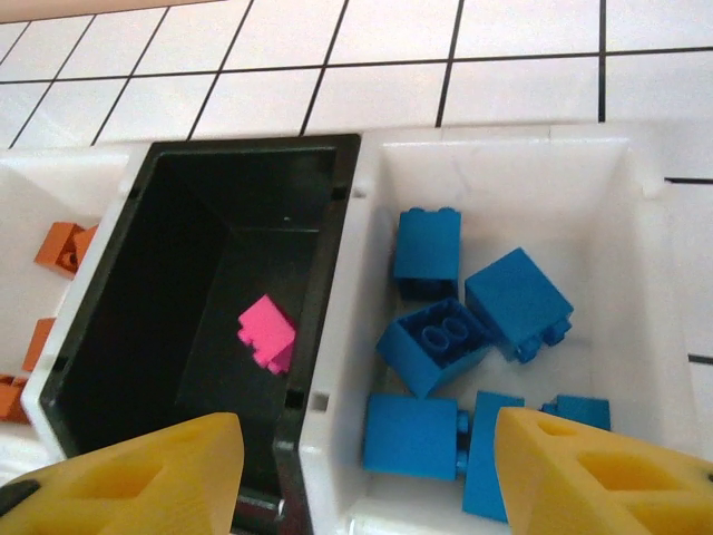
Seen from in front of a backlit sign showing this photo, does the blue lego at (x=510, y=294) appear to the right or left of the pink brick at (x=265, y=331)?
right
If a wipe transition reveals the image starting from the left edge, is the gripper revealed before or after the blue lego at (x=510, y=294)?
before
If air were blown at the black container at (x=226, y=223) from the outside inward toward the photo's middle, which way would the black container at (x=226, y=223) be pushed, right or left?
right
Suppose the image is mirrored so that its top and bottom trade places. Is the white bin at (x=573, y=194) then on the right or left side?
right
